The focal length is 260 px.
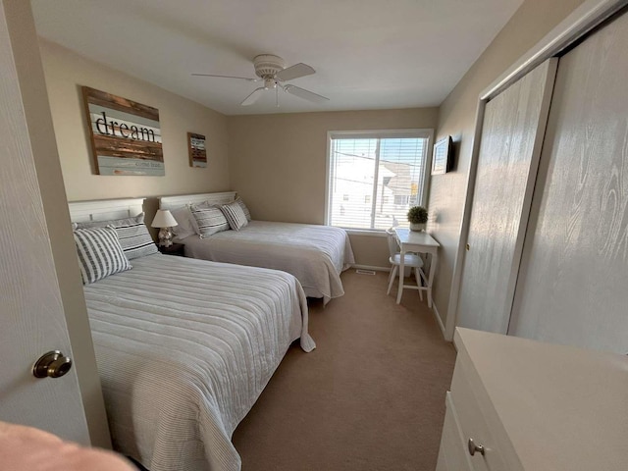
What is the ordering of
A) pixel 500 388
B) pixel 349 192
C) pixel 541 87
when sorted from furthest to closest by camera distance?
pixel 349 192 > pixel 541 87 > pixel 500 388

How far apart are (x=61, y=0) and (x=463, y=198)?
2988 millimetres

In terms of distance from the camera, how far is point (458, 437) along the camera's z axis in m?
0.74

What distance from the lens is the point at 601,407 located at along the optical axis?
1.70 feet

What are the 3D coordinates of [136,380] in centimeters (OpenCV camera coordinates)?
(-71, 58, 104)

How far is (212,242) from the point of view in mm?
3000

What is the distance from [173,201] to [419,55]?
9.61ft

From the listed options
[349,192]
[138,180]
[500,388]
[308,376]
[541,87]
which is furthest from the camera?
[349,192]

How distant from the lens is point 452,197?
97.7 inches

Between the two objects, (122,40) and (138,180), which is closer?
(122,40)

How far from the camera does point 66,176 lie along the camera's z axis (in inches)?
84.0

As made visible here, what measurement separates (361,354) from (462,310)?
3.00 ft

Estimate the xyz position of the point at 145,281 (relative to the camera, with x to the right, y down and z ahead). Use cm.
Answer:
(-122, 33, 186)

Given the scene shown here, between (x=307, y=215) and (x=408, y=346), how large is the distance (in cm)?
258

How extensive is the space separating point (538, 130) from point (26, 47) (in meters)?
1.93

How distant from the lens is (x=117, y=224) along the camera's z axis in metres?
2.31

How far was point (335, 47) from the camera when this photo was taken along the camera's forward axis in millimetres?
1996

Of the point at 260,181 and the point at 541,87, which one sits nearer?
the point at 541,87

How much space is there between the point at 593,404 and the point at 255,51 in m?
2.60

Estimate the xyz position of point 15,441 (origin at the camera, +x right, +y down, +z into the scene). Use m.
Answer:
(-0.36, 0.24, 0.31)

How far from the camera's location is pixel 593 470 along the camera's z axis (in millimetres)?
399

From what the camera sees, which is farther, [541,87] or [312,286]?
[312,286]

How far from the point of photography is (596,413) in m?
0.50
